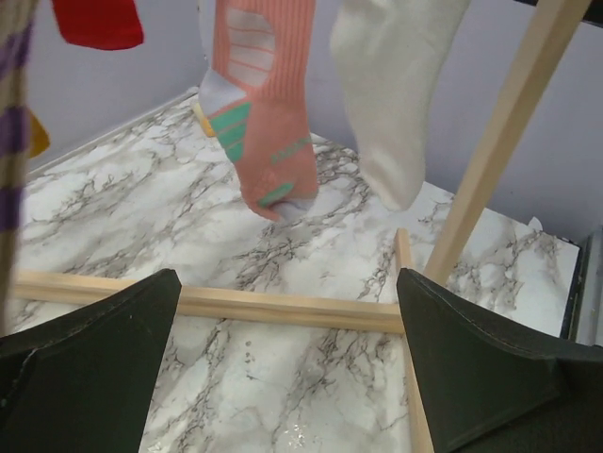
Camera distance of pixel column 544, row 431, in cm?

6.3 centimetres, roughly.

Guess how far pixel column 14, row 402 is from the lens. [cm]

About 6.5 centimetres from the camera.

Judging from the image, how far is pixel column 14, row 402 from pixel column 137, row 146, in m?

I'd say 0.615 metres.

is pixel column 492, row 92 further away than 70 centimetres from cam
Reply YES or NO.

NO

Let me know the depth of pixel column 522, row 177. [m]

Somewhere near 0.540 metres.

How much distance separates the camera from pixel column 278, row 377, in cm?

Estimated at 36.3 centimetres.

